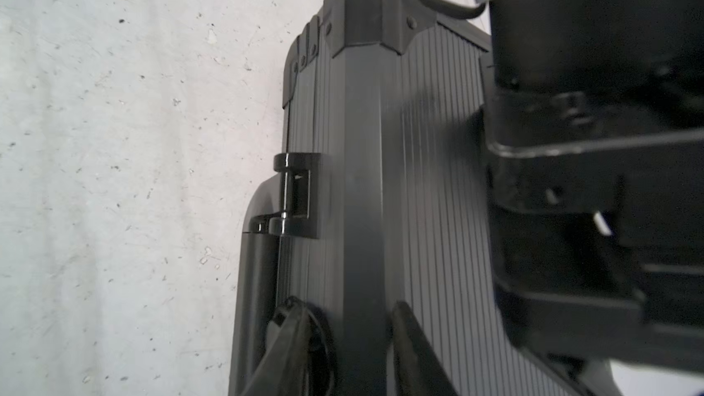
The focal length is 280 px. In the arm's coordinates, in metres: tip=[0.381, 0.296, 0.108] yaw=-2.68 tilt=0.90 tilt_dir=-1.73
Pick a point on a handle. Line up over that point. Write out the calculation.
Handle: pixel (259, 279)
Going straight down, the gripper lands at: (366, 323)
Error right in the image ≈ -0.016 m
Error up in the image ≈ 0.006 m
Image right, in the arm's axes = (cos(yaw), sin(yaw)) = (cos(-2.68), sin(-2.68)) = (-0.895, -0.445)
Image up, in the arm's axes = (-sin(yaw), cos(yaw)) = (0.445, -0.895)
Move = error right × image right + error up × image up = -0.016 × (-0.895, -0.445) + 0.006 × (0.445, -0.895) = (0.017, 0.002) m
Target = tip + move = (0.381, 0.296) + (0.017, 0.002) = (0.398, 0.298) m
Distance to move = √(0.017² + 0.002²) = 0.017 m
Lined up before the move (within 0.02 m)? 0.017 < 0.02, so yes
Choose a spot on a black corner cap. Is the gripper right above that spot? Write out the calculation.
Black corner cap: pixel (371, 13)
Going straight down, the gripper lands at: (366, 323)
Error right in the image ≈ 0.001 m
Error up in the image ≈ 0.111 m
Image right, in the arm's axes = (cos(yaw), sin(yaw)) = (cos(-2.68), sin(-2.68)) = (-0.895, -0.445)
Image up, in the arm's axes = (-sin(yaw), cos(yaw)) = (0.445, -0.895)
Move = error right × image right + error up × image up = 0.001 × (-0.895, -0.445) + 0.111 × (0.445, -0.895) = (0.049, -0.100) m
Target = tip + move = (0.381, 0.296) + (0.049, -0.100) = (0.430, 0.196) m
Distance to move = √(0.049² + (-0.100)²) = 0.111 m
Lined up (within 0.02 m)? 0.111 ≥ 0.02, so no
